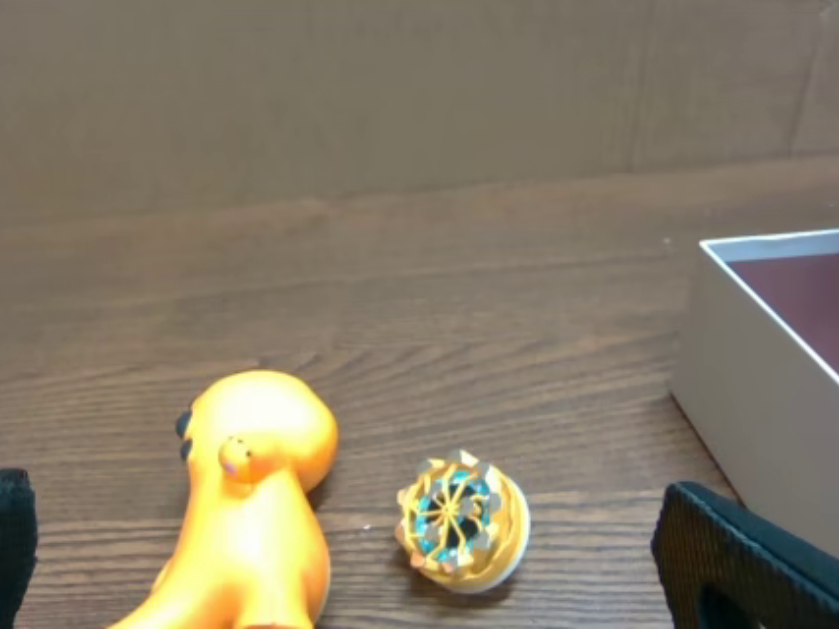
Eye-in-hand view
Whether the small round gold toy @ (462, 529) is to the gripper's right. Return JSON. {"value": true}
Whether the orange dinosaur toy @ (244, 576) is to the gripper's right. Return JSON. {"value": false}
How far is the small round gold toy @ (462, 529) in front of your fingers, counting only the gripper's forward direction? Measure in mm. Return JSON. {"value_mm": 107}
